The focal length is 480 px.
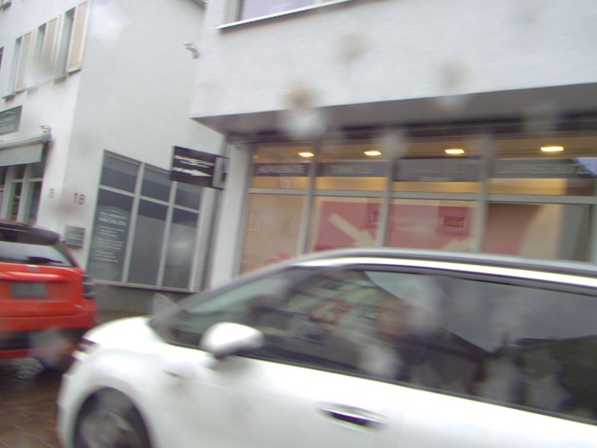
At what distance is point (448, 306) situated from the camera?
196 centimetres

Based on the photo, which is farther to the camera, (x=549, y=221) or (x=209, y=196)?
(x=209, y=196)

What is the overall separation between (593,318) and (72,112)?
9.90 metres

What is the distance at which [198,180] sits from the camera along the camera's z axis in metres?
7.58

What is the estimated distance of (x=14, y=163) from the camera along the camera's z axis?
10658 mm

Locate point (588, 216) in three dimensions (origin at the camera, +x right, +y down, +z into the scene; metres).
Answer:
(4.41, -0.10, 7.38)

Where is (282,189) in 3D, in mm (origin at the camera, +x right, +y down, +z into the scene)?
(-261, -538, 8016)

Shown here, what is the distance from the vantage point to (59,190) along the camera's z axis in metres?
9.42

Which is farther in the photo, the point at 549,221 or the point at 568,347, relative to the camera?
the point at 549,221

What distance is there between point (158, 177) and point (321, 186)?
5451mm

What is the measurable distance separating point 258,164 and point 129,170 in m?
4.95

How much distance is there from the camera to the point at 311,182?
21.9 feet

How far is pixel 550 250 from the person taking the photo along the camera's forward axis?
19.3ft

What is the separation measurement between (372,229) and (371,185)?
0.64 m

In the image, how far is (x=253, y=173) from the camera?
738 centimetres

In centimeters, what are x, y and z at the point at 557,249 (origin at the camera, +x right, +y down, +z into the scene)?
(314, 31, 584)

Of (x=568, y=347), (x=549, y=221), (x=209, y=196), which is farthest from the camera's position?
(x=209, y=196)

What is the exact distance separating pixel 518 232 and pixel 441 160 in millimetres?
1372

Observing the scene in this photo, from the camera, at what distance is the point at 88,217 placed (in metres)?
9.77

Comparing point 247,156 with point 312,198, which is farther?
point 247,156

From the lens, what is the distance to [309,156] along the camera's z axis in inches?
303

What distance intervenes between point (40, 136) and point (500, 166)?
8679mm

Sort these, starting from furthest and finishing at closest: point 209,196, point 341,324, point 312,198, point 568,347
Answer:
point 209,196 → point 312,198 → point 341,324 → point 568,347
